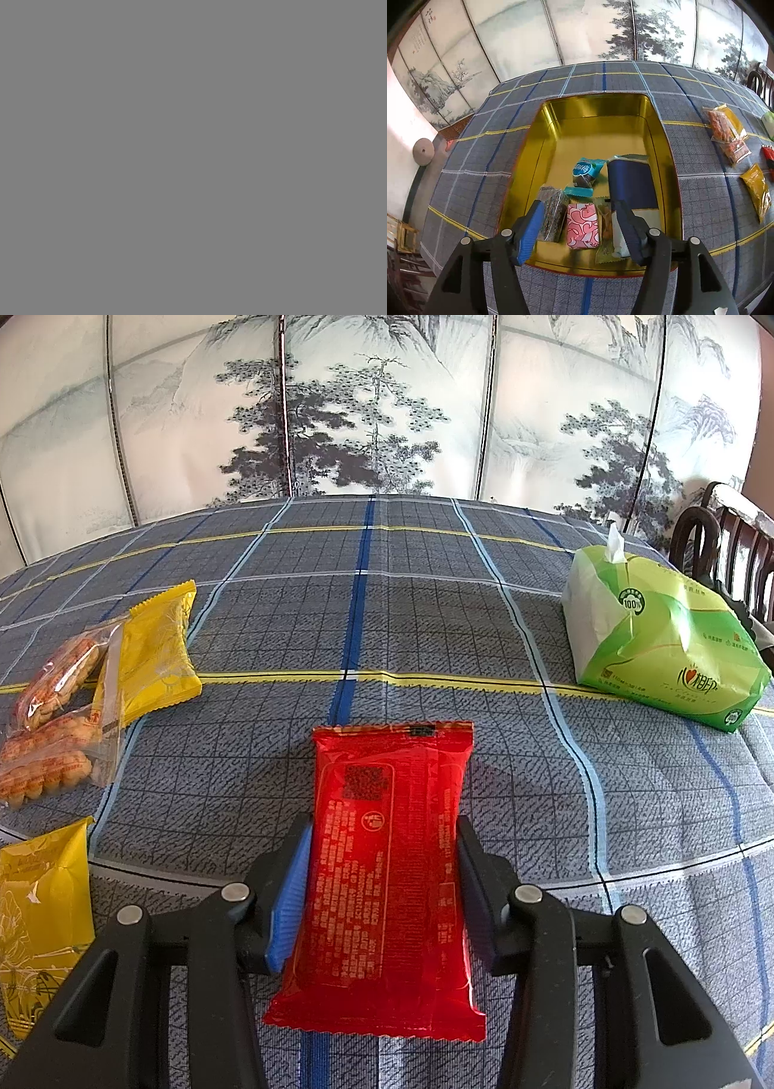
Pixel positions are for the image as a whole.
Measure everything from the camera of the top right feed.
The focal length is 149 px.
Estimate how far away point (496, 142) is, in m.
0.277
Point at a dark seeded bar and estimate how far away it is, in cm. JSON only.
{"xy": [552, 213], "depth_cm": 13.9}
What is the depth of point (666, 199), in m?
0.148
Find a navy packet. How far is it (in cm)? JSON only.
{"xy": [631, 184], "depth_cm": 15.0}
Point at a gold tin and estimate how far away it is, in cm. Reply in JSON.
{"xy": [664, 149], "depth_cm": 15.0}
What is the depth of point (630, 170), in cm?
15.9
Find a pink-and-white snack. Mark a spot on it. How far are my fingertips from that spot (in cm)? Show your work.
Where the fingertips would meet: at (579, 203), depth: about 13.1 cm
Pink-and-white snack: at (583, 225), depth: about 13.7 cm
Forward = object depth - fingertip depth = 13.7 - 13.1 = 0.6 cm
Right of the fingertips: about 0.3 cm
Down from the fingertips: about 2.4 cm
Distance = sqrt(forward^2 + right^2 + down^2) = sqrt(0.6^2 + 0.3^2 + 2.4^2) = 2.5 cm
